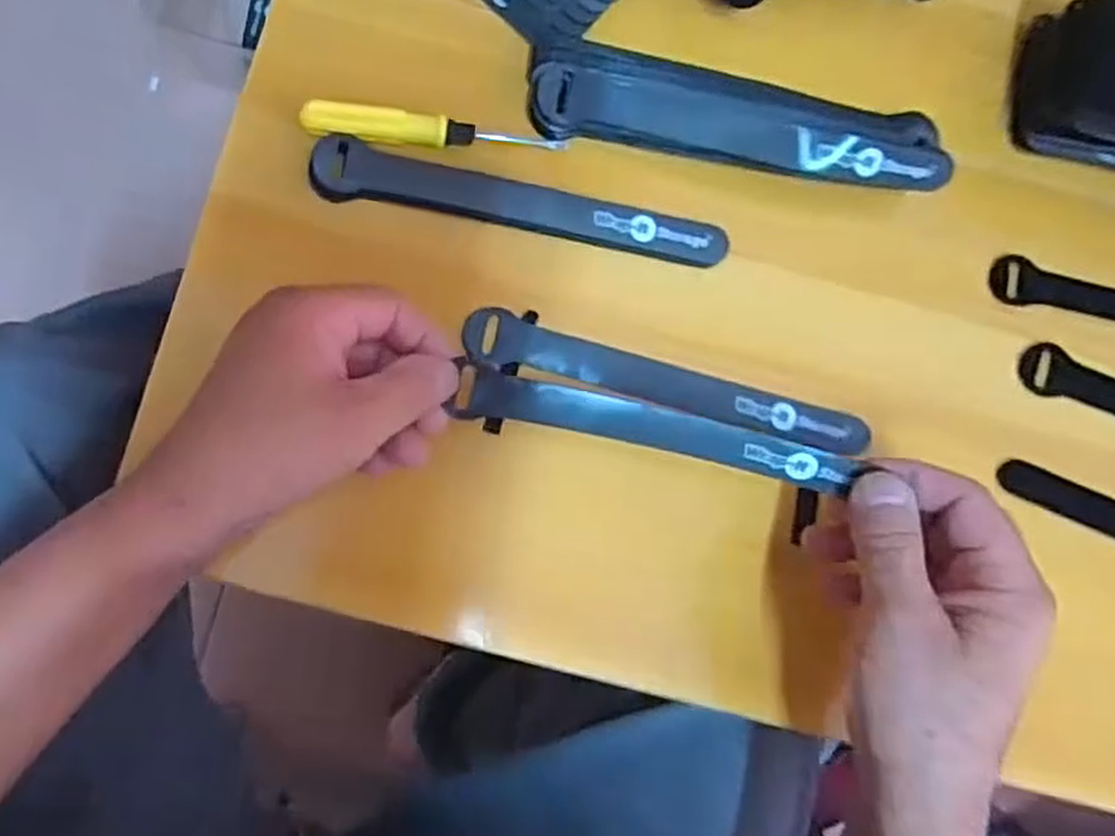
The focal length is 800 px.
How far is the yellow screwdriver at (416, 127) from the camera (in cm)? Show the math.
Edges: (298, 114), (564, 149)
True size across the line of sight ≈ 12.7 cm
Apparent size = sqrt((564 - 298)^2 + (149 - 114)^2) = 268 px
Distance = focal length * true size / apparent size = 800 * 12.7 / 268 = 37.9 cm
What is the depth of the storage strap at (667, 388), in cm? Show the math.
Edges: (461, 330), (870, 428)
True size across the line of sight ≈ 20.2 cm
Apparent size = sqrt((870 - 461)^2 + (428 - 330)^2) = 421 px
Distance = focal length * true size / apparent size = 800 * 20.2 / 421 = 38.4 cm
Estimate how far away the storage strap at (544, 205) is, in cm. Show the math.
Edges: (307, 163), (729, 247)
True size across the line of sight ≈ 20.6 cm
Apparent size = sqrt((729 - 307)^2 + (247 - 163)^2) = 430 px
Distance = focal length * true size / apparent size = 800 * 20.6 / 430 = 38.3 cm
